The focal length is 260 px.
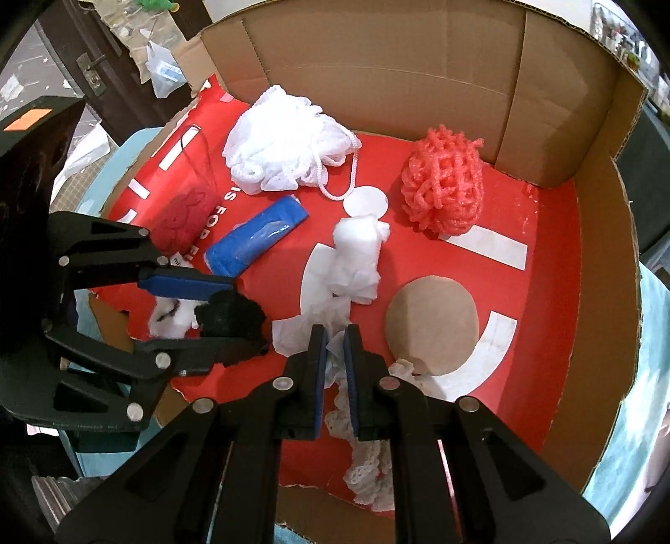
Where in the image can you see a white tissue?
(305,330)

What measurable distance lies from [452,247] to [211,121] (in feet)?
0.850

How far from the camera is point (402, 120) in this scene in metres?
0.181

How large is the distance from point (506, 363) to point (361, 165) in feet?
0.577

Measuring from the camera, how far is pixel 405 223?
0.548ft

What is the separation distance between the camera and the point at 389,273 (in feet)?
0.507

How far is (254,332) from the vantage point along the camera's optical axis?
0.441 ft

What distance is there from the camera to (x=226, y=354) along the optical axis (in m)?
0.118

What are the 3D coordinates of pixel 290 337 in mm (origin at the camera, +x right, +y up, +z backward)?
(-24, -40, -142)

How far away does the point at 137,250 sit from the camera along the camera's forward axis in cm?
11.6

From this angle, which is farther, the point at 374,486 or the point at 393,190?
the point at 393,190

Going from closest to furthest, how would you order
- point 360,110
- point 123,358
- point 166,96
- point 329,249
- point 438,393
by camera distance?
point 123,358 → point 438,393 → point 329,249 → point 360,110 → point 166,96

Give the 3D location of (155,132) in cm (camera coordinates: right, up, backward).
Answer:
(-35.0, 26.6, -37.0)

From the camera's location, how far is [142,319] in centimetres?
16.7

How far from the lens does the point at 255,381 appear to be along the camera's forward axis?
0.460 ft

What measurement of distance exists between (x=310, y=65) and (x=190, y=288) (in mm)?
192

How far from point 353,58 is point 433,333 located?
0.639 feet

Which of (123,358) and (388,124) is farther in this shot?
(388,124)
